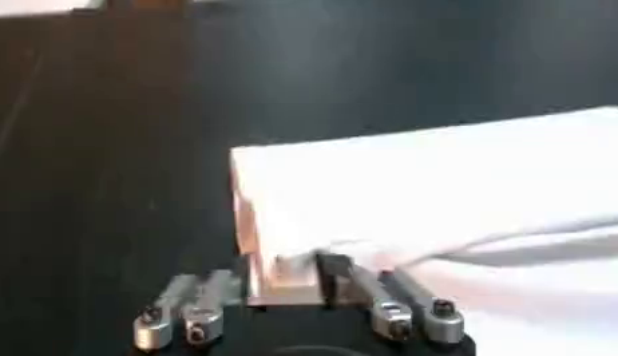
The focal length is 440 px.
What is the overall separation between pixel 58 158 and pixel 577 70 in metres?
0.515

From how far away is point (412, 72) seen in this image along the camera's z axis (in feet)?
1.541

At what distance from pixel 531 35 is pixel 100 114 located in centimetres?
49.4

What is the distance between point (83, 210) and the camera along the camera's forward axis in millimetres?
307

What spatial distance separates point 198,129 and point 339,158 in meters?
0.132

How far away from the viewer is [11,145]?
353 mm

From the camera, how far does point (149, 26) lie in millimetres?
526

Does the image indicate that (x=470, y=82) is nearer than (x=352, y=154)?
No

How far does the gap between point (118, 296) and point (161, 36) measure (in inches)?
13.85

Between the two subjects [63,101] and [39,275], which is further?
[63,101]

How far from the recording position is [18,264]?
0.270 meters

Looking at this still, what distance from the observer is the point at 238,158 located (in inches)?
12.80

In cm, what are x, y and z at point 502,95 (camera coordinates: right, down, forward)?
(18.5, -8.0, 44.3)

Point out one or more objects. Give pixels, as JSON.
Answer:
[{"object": "cloth", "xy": [286, 271]}]

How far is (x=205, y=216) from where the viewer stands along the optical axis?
1.020 ft

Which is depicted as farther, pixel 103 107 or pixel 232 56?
pixel 232 56

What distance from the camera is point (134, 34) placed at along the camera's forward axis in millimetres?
510

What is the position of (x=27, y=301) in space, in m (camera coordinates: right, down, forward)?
(-0.169, 0.075, 0.251)
